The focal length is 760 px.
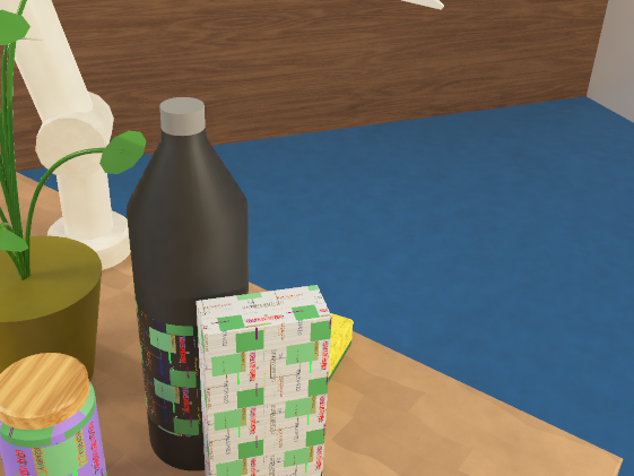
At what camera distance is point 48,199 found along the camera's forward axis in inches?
39.82

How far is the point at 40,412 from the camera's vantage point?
20.34 inches

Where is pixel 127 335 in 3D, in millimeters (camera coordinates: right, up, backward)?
(-196, -100, -786)

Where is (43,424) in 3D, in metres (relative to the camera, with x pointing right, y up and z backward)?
(-0.186, -0.126, -0.520)

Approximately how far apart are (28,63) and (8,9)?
0.184 feet

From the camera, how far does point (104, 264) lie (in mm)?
872

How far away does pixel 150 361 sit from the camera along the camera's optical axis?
59.4 cm

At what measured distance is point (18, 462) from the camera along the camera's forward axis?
21.11 inches

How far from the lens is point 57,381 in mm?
542

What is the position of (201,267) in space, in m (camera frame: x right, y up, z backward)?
(-0.081, -0.021, -0.536)

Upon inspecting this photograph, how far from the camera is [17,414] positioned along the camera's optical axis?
1.690 feet

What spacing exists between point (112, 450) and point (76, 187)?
30.8cm

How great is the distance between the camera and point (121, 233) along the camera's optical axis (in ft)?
2.899

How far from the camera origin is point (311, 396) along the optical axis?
0.555 metres
